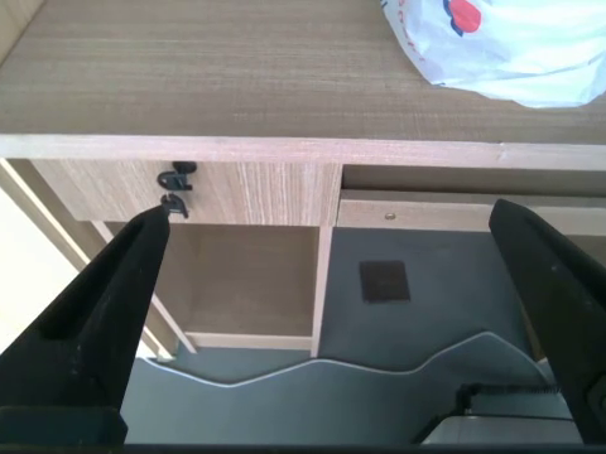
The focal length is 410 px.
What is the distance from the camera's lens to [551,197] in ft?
1.303

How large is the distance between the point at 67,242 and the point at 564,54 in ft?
1.620

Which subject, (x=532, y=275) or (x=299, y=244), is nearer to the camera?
(x=532, y=275)

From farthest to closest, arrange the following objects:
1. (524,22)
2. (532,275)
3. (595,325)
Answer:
(524,22), (532,275), (595,325)

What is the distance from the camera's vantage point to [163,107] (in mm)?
325

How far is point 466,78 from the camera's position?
0.319m

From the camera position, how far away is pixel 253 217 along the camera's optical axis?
16.18 inches

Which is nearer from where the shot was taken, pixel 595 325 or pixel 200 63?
pixel 595 325

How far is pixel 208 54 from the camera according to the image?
0.358m

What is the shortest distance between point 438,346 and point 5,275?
751mm

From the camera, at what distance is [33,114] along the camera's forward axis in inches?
12.58

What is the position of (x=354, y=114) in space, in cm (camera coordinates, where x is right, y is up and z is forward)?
(3.9, 8.6, 32.3)

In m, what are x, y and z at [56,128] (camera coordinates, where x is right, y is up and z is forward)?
(-0.189, 0.076, 0.312)

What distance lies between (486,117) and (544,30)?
0.073 m

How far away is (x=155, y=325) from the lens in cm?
72.0

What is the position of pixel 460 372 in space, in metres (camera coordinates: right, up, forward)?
(0.305, -0.285, 0.816)

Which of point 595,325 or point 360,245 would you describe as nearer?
point 595,325

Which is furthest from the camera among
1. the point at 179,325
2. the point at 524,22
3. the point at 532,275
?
the point at 179,325

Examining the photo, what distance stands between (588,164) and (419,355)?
592 millimetres

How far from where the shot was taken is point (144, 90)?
33.4cm

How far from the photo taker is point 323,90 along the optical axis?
33.7 cm

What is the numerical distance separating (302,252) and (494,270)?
444mm

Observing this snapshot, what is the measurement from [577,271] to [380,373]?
30.29 inches
